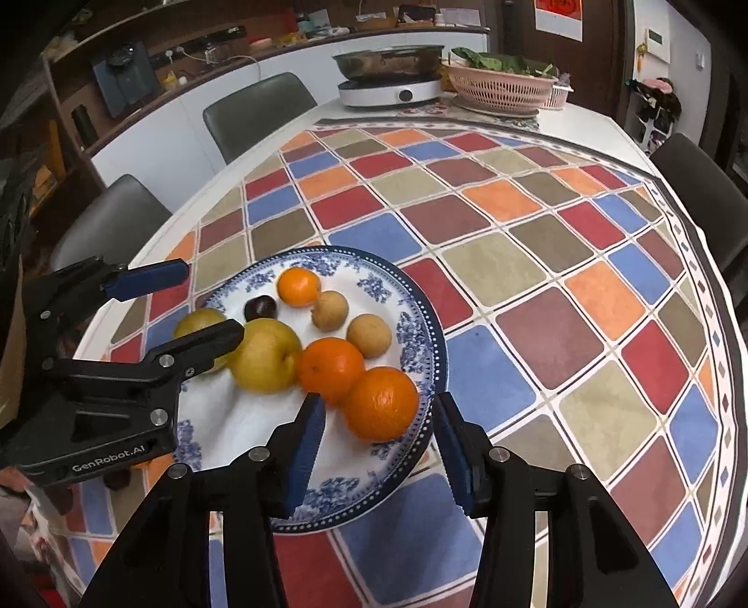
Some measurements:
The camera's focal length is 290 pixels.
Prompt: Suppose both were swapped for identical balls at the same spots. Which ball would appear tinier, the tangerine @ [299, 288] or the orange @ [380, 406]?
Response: the tangerine

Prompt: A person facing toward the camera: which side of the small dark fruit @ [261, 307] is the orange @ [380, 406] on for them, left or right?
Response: left

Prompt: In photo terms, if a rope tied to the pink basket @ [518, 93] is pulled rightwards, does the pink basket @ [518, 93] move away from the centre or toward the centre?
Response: away from the centre

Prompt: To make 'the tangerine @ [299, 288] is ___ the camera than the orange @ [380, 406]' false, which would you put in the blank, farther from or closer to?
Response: closer to

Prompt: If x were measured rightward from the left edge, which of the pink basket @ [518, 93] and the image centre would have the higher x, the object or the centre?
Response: the object

